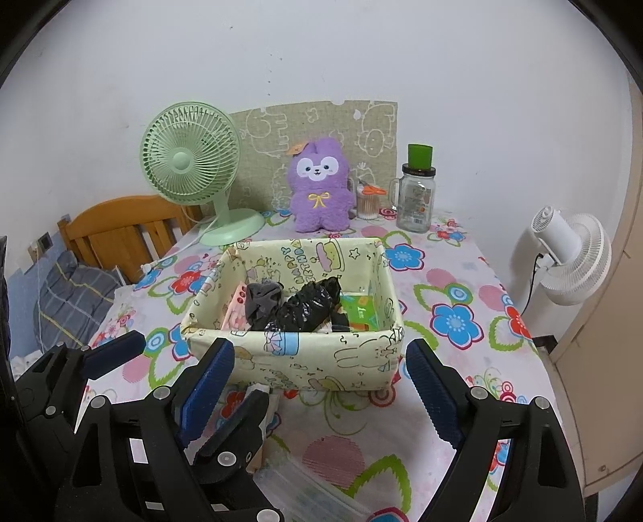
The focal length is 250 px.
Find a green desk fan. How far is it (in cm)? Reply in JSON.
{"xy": [193, 161], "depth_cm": 37.2}
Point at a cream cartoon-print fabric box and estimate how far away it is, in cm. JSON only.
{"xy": [306, 361], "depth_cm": 19.5}
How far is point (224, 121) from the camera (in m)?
0.355
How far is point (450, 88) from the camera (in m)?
0.405
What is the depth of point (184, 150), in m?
0.354
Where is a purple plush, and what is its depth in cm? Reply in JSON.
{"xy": [320, 187], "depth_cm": 49.3}
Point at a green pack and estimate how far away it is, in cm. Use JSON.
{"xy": [360, 313], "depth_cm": 25.3}
